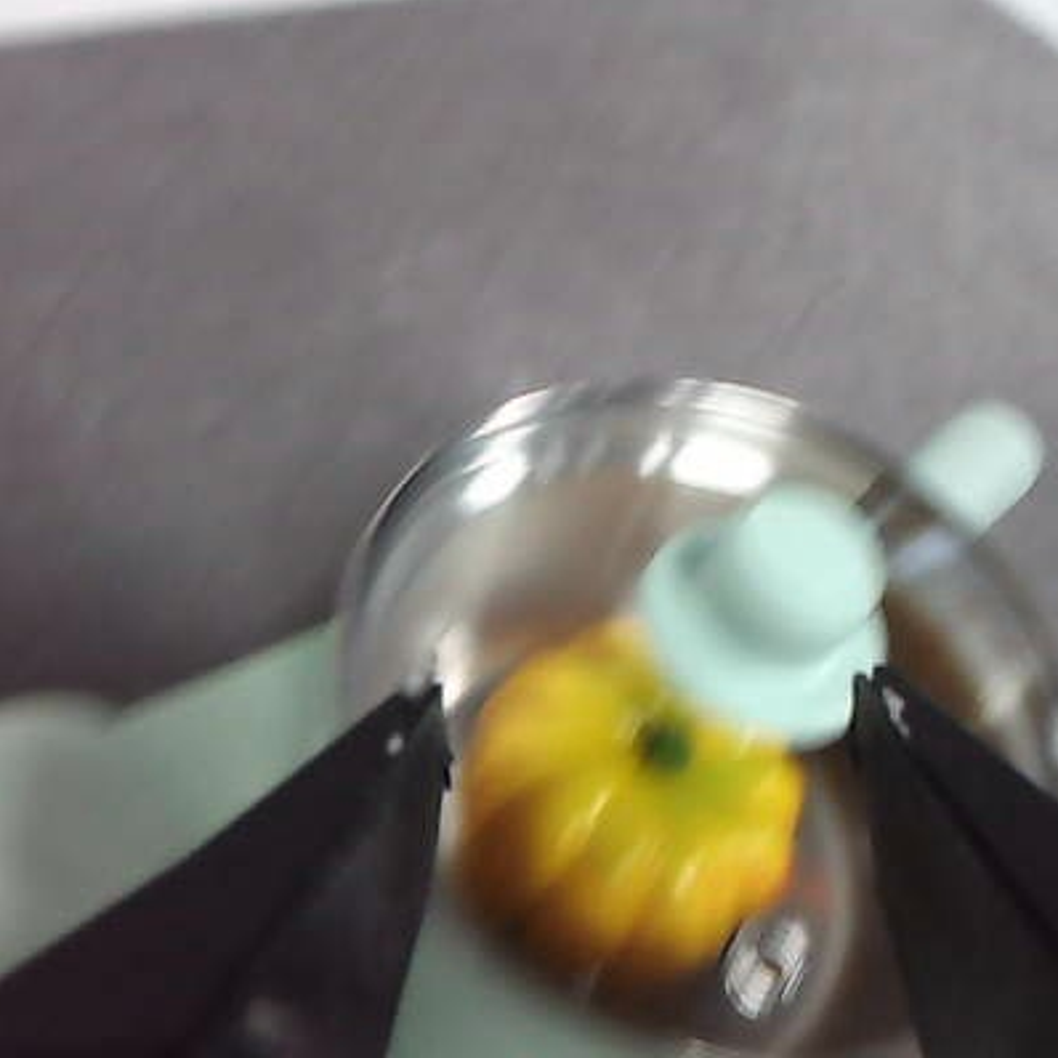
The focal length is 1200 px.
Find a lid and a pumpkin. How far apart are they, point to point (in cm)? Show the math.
Lid: pixel (758, 599), depth: about 21.8 cm
Pumpkin: pixel (628, 825), depth: about 26.0 cm
Gap across the image: about 6.0 cm
Depth gap = 26.0 - 21.8 = 4.2 cm
Straight-line distance = sqrt(gap across the image^2 + depth gap^2) = sqrt(6.0^2 + 4.2^2) = 7.3 cm
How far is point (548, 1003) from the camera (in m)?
0.197
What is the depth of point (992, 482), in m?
0.338
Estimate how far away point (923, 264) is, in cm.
62.3
